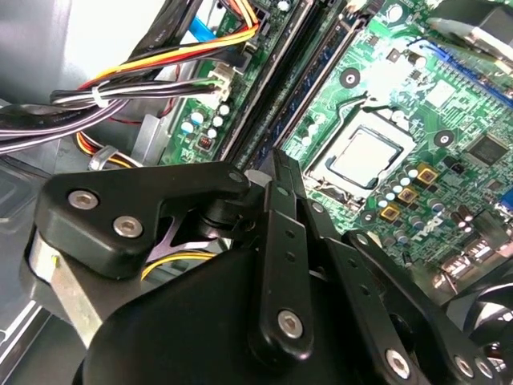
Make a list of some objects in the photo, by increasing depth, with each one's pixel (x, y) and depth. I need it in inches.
blue cable: [199, 30], 5.7 in
blue cable: [442, 54], 6.5 in
green computer motherboard: [407, 138], 7.9 in

